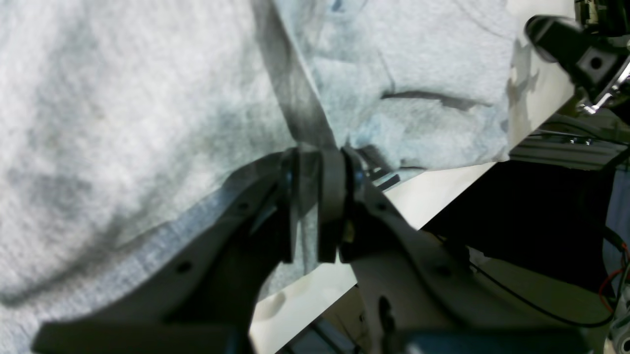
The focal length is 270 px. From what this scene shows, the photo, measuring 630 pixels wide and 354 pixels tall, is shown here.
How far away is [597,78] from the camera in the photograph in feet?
0.770

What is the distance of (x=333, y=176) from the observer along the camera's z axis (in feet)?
0.310

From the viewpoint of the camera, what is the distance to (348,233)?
0.316ft

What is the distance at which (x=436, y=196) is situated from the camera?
249 millimetres

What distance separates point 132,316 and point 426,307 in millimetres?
59

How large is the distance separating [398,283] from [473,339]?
1.25 inches

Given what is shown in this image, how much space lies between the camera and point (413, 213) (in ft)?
0.767

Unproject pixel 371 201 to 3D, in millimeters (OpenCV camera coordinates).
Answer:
(17, 7, 89)

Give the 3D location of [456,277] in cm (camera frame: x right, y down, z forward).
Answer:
(3.1, 2.3, 6.1)

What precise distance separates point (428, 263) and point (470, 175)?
0.253 m

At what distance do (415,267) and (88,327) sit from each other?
0.062m

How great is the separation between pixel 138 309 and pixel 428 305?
5.8 cm

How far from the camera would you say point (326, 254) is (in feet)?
0.330

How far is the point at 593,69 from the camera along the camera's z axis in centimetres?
23.5

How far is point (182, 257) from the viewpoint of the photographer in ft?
0.215

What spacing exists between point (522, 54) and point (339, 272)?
1.020 ft

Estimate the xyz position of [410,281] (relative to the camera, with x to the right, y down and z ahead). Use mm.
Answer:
(22, 25, 65)

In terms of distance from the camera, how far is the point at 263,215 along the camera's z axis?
84 millimetres
